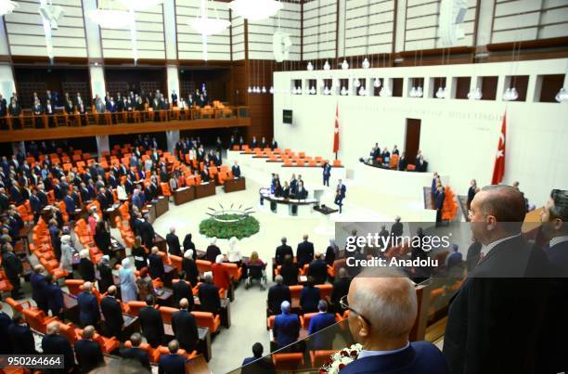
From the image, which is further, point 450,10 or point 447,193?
point 447,193

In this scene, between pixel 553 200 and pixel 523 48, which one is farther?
pixel 523 48

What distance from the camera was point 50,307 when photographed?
6.72 meters

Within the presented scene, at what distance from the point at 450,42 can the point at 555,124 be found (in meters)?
4.68

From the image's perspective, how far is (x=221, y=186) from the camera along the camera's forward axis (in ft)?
59.0

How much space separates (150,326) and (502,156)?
490 inches

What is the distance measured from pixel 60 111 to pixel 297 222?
1465 cm

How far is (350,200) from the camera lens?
15.8 metres

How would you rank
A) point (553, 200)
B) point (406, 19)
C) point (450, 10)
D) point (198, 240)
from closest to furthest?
point (553, 200)
point (450, 10)
point (198, 240)
point (406, 19)

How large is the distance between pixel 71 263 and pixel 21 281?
151 cm

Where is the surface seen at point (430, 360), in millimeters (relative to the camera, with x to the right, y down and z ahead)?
(551, 655, 1405)

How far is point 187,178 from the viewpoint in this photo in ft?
52.5

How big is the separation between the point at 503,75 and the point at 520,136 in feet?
7.37

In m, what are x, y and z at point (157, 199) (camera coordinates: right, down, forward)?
(-4.75, 0.49, 13.98)

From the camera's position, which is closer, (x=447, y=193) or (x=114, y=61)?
(x=447, y=193)

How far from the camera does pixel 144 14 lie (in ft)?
73.6

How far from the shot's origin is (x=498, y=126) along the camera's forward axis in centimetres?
1321

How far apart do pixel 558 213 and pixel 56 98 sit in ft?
77.1

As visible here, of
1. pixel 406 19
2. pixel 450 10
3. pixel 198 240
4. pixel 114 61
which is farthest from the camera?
pixel 114 61

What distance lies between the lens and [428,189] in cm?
1510

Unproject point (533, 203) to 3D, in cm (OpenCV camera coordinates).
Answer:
(827, 55, 1236)

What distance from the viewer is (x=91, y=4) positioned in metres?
20.6

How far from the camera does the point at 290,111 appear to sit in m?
23.8
